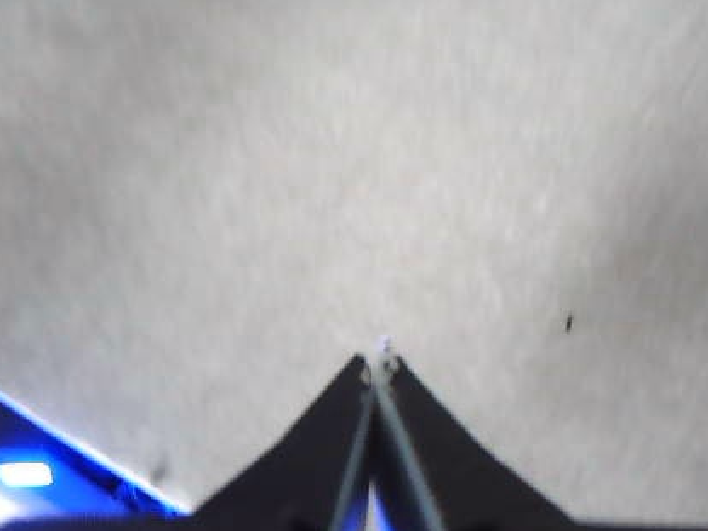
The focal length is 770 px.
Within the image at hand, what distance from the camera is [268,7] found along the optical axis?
32.1cm

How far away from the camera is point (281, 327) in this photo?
0.300 metres

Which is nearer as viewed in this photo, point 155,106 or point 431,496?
point 431,496

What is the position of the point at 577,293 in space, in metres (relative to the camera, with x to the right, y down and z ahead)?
(0.088, 0.011, 0.300)

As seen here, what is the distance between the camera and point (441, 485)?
0.288ft

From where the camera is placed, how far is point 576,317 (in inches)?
11.75

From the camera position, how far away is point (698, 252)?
0.988 feet

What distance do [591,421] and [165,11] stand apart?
0.239 m

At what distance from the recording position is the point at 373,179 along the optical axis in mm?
308

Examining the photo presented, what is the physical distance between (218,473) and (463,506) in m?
0.223

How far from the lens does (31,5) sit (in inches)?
12.64

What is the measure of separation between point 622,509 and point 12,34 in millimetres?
305

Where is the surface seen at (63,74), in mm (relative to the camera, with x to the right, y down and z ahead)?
(-119, -79, 317)

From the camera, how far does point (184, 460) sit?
0.959 feet

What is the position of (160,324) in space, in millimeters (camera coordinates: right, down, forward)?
(-74, 22, 300)

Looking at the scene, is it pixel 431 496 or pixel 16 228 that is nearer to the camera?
pixel 431 496

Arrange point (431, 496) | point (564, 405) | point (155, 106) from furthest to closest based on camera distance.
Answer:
1. point (155, 106)
2. point (564, 405)
3. point (431, 496)

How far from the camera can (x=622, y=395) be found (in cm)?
29.4

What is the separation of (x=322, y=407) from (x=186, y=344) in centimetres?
20.1

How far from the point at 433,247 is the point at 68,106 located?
159mm

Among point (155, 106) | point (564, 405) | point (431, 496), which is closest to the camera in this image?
point (431, 496)

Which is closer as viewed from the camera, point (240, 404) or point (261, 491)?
point (261, 491)

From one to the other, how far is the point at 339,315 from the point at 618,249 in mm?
114
